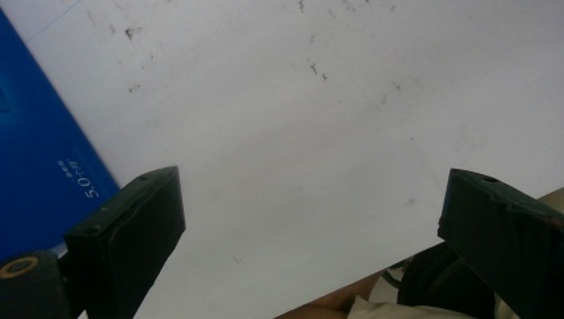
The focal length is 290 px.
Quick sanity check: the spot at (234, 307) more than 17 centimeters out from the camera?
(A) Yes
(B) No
(A) Yes
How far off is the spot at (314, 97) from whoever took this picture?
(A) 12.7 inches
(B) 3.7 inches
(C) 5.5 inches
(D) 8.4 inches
(D) 8.4 inches
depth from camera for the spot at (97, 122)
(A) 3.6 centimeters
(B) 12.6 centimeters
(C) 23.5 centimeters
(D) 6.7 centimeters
(C) 23.5 centimeters
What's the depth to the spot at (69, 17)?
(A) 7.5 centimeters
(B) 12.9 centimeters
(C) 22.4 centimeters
(C) 22.4 centimeters
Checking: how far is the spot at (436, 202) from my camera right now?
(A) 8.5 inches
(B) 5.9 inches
(A) 8.5 inches
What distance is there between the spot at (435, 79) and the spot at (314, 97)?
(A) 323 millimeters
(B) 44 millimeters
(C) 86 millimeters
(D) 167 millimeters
(C) 86 millimeters
